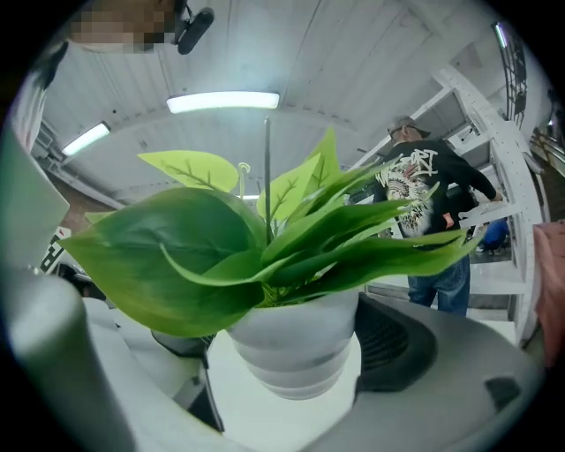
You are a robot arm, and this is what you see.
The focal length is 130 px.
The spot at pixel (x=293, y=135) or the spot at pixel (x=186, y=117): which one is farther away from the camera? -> The spot at pixel (x=293, y=135)
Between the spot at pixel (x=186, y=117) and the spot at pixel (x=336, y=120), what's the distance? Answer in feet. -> 8.3 feet
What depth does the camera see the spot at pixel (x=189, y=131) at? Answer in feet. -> 5.8 feet
